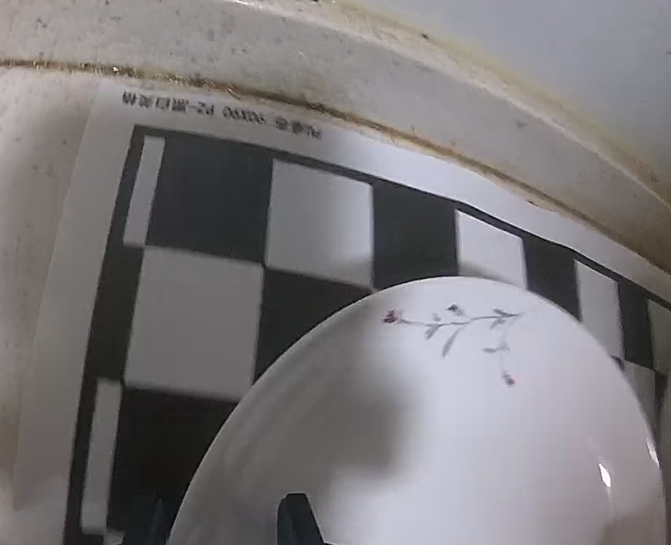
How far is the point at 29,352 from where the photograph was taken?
13.9 cm

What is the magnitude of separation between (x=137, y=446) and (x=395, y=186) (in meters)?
0.15

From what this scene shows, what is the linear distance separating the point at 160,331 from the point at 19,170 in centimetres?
8.5

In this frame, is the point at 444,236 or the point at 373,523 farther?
the point at 444,236

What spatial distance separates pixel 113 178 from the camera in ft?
0.55

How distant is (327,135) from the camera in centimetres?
20.9

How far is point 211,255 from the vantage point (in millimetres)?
172

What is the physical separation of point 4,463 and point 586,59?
1.081 feet

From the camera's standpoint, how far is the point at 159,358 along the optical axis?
152 mm

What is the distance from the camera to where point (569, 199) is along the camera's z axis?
26.9 centimetres

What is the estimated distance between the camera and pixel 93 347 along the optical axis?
0.14 m

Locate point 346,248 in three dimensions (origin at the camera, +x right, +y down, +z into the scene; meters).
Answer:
(0.004, -0.009, 0.193)

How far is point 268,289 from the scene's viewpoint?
0.17 meters

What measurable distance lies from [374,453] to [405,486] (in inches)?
0.73

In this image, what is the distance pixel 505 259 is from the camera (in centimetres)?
22.7

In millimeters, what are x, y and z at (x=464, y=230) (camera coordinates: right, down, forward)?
(59, -21, 221)

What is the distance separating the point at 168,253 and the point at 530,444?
0.15 m

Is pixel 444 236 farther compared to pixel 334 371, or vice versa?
pixel 444 236

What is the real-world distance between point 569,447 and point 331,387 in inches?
4.21

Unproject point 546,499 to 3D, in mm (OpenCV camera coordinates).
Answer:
(91, 84, 172)
